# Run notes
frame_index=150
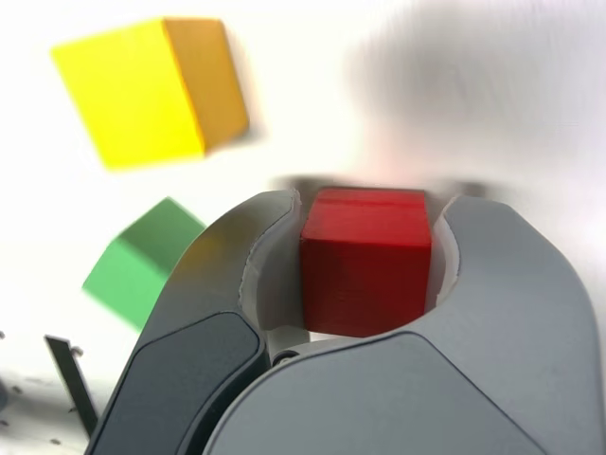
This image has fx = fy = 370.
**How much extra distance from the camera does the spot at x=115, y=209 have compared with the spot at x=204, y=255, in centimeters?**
9.4

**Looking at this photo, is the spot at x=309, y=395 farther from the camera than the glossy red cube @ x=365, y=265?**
no

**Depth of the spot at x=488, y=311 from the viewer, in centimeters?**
6.4

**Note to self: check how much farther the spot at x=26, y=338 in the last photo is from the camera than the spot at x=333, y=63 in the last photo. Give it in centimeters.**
13.0

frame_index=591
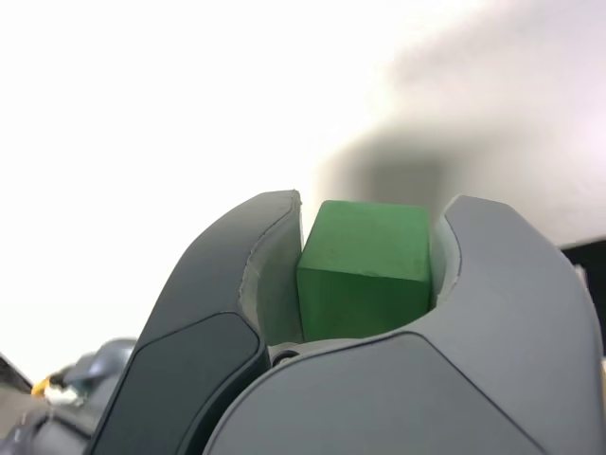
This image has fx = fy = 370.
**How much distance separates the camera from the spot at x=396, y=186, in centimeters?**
23.0

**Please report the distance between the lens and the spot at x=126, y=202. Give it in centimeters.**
27.3

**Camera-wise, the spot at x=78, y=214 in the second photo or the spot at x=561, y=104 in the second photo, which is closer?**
spot at x=561, y=104 in the second photo

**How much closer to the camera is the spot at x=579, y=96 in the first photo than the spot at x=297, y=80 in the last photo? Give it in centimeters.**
8.9

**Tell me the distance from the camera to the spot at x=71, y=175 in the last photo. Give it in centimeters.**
27.0

